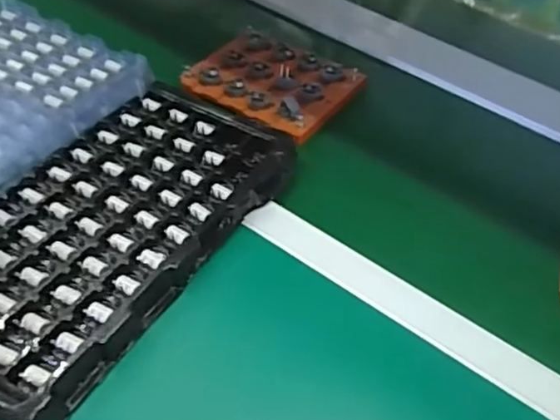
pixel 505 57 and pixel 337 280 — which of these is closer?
pixel 337 280

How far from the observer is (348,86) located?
29.71 inches

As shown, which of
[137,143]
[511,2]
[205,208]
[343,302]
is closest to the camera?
[343,302]

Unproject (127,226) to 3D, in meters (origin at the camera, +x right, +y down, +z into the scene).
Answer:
(-0.137, 0.016, 0.597)

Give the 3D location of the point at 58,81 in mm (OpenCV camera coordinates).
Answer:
(-230, -137, 698)

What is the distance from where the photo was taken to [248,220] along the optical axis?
607 millimetres

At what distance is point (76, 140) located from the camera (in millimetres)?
677

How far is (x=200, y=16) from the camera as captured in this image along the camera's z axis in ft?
5.387

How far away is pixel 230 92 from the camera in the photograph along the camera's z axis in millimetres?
751

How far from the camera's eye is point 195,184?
62.4 cm

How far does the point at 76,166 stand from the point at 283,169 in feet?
0.669

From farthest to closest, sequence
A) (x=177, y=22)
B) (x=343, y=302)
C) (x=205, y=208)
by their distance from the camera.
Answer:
1. (x=177, y=22)
2. (x=205, y=208)
3. (x=343, y=302)

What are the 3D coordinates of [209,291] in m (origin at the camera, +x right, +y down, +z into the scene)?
(-0.060, 0.074, 0.564)

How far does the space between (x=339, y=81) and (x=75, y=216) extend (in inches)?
13.64

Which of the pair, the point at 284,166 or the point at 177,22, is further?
the point at 177,22

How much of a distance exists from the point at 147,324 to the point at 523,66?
60.24 inches

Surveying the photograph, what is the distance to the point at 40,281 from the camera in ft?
1.841

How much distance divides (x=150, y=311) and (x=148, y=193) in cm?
12.5

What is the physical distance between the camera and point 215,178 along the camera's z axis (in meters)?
0.627

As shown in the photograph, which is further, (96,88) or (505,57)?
(505,57)

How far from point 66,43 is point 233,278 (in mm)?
366

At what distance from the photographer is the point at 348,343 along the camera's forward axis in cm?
53.1

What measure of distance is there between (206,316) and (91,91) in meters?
0.293
